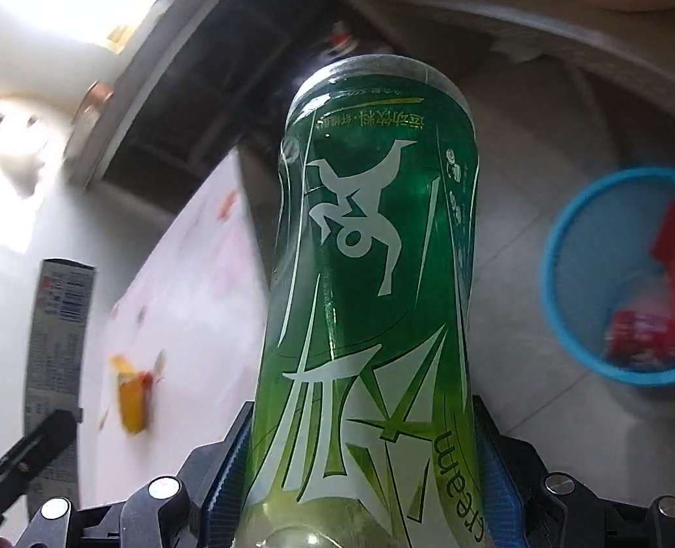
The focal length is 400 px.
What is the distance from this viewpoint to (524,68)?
2.786 ft

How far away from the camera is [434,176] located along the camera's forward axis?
114 mm

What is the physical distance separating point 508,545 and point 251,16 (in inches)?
60.95

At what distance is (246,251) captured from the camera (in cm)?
36.7

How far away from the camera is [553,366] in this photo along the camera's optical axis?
54.5cm

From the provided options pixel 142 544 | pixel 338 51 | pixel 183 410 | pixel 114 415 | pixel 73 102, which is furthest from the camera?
pixel 73 102

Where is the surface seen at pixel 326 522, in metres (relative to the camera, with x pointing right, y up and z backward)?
(-0.003, -0.054, -0.075)

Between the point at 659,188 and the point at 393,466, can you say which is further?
the point at 659,188

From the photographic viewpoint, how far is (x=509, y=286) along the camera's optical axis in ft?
2.186

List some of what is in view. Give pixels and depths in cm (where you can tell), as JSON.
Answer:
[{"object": "blue trash basket", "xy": [648, 368]}, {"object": "green plastic bottle", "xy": [369, 326], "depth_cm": 9.3}]

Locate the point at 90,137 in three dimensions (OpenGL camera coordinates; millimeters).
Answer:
(-828, 472, -1099)

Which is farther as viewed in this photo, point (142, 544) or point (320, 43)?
point (320, 43)

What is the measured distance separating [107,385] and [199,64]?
1185mm

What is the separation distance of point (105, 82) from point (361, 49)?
3.948ft

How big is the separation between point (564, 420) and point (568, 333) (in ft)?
0.763

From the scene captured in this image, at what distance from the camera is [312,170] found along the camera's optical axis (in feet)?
0.384

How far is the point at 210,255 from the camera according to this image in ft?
1.466

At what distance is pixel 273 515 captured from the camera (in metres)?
0.079
